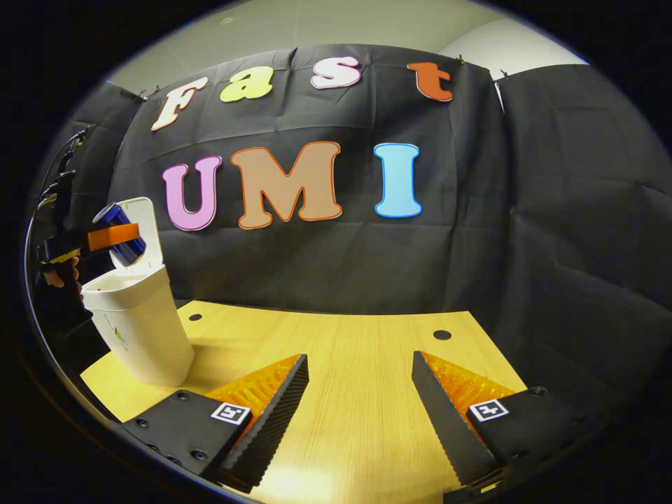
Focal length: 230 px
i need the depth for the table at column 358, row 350 53.6cm.
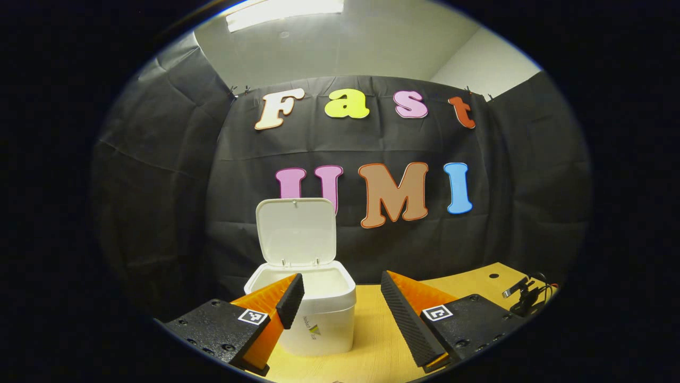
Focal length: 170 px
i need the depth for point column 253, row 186 74.8cm.
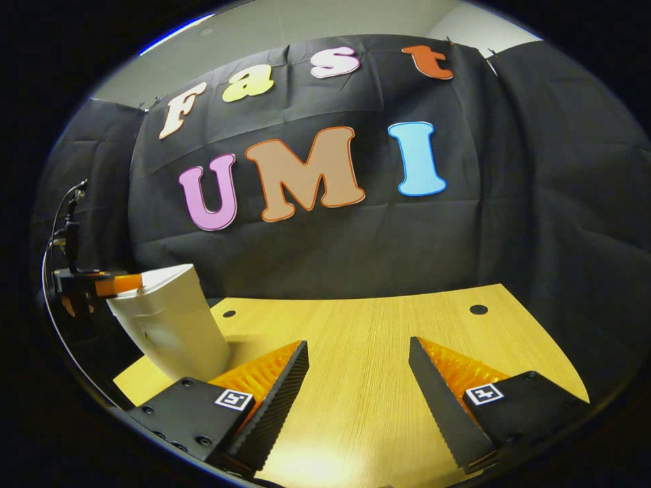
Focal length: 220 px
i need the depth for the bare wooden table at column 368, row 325 54.8cm.
